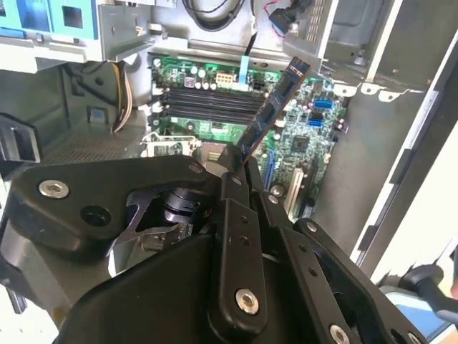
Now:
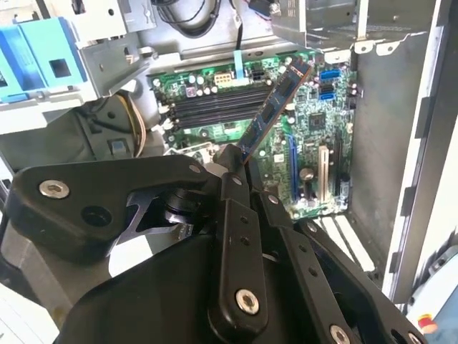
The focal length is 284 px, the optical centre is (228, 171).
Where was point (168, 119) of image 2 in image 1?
[158, 102]
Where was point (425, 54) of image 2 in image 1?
[417, 111]
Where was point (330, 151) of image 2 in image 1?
[304, 175]
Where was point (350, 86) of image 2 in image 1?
[337, 120]
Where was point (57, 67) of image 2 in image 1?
[69, 15]
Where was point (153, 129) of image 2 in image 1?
[140, 108]
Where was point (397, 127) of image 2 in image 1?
[372, 169]
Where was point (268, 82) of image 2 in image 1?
[266, 95]
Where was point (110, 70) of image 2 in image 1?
[119, 36]
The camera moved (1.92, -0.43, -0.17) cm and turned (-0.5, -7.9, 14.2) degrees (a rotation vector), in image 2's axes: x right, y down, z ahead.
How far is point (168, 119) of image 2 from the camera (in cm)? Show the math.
Match in image 1: (158, 102)
Lens distortion: small
Without the rotation = (158, 102) rotated by (0.5, 7.9, -14.2) degrees = (183, 115)
Shift in x = 183 − 168 = 15 px
Pixels from centre = 183 − 228 = -45 px
Depth = (focal length × move right − pixels from centre × move ahead) ÷ shift = (284 × 1.92 − (-45) × (-0.17)) ÷ 15 = (545.28 − 7.65) ÷ 15 = 537.63 ÷ 15 = 35.8 cm
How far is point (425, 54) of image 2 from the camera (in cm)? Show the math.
Match in image 1: (417, 111)
Lens distortion: small
Without the rotation = (417, 111) rotated by (0.5, 7.9, -14.2) degrees = (456, 47)
Shift in x = 456 − 425 = 31 px
Pixels from centre = 456 − 228 = 228 px
Depth = (focal length × move right − pixels from centre × move ahead) ÷ shift = (284 × 1.92 − 228 × (-0.17)) ÷ 31 = (545.28 − (-38.76)) ÷ 31 = 584.04 ÷ 31 = 18.8 cm
